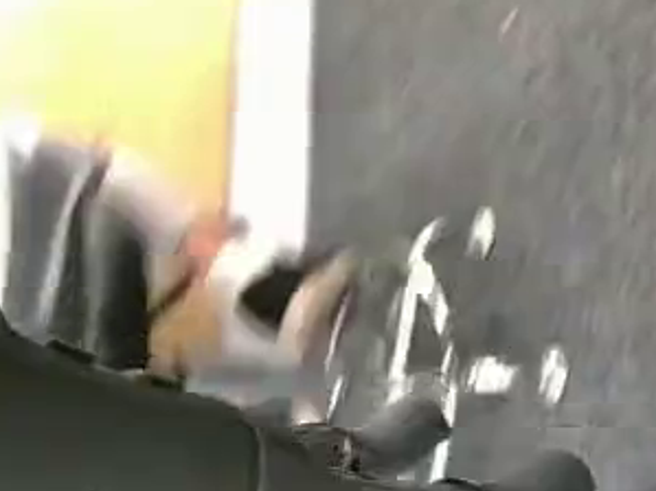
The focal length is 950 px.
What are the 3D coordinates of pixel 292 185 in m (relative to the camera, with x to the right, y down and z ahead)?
(-0.053, -0.107, 1.730)

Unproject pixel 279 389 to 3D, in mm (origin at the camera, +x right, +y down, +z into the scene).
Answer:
(-49, 166, 1147)

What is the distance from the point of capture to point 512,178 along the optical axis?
3.609 ft

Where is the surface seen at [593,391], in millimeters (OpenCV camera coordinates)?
(262, 146, 917)

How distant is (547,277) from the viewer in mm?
1014

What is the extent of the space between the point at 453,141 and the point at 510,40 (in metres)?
0.16

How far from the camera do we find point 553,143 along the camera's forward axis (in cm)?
103.3

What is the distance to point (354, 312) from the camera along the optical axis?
1323mm

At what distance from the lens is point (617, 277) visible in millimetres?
904

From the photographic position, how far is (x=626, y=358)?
0.88m

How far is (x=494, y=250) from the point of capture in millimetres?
1120

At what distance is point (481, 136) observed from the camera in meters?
1.18

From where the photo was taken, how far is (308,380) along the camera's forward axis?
1.17m

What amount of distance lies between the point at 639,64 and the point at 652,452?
384mm
